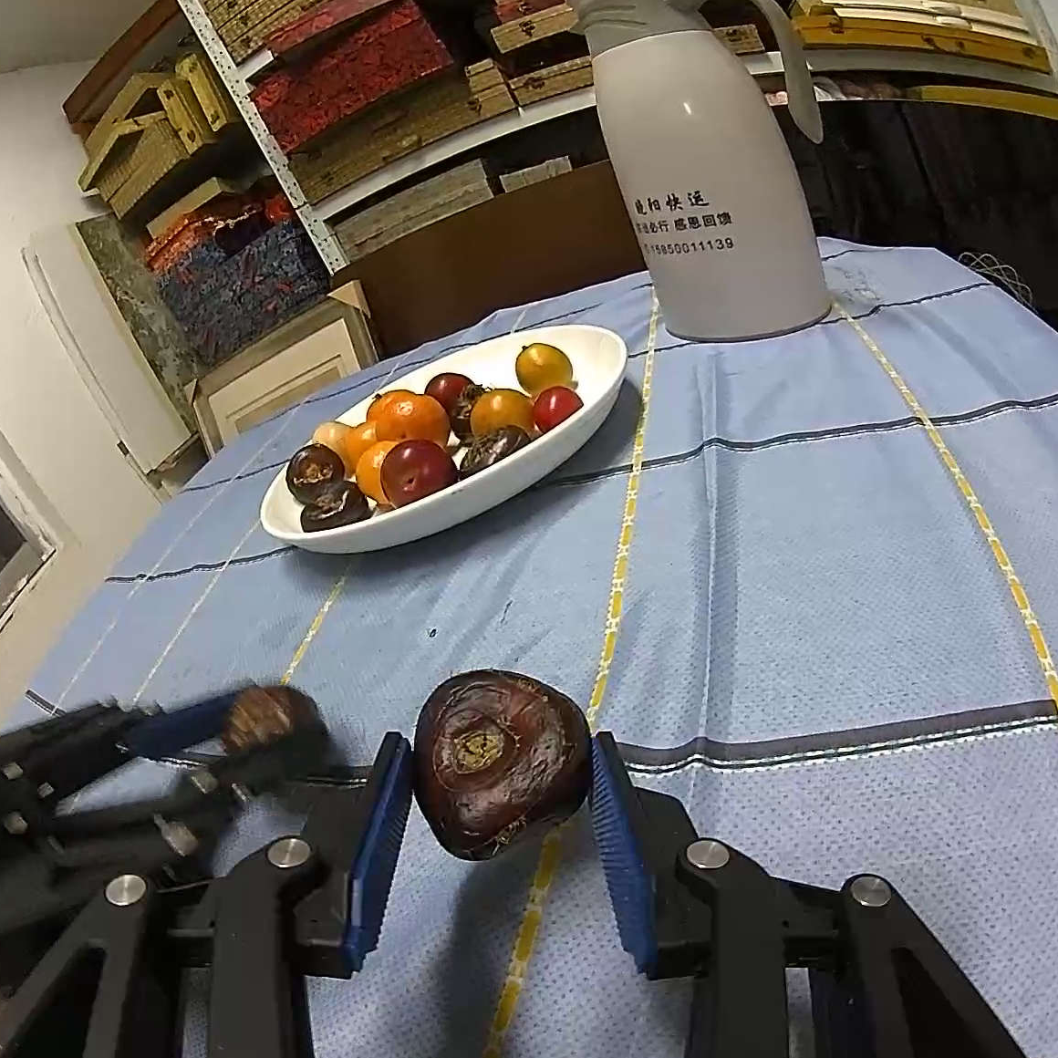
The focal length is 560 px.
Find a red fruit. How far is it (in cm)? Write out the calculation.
Position in the image: (418, 468)
Edges: (380, 484), (447, 452)
Apparent span = √((447 - 380)² + (484 - 452)²) = 74 px
Actual span ≈ 3.8 cm
Depth = focal length × actual span / apparent span = 560 × 3.8 / 74 = 28.8 cm
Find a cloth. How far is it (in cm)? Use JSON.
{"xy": [828, 674], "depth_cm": 14.9}
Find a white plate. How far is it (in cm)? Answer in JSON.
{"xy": [596, 352], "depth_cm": 34.1}
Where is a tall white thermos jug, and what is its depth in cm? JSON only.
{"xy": [697, 147], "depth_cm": 25.4}
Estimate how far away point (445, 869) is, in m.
0.155
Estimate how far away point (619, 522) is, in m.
0.244
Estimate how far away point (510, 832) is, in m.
0.106
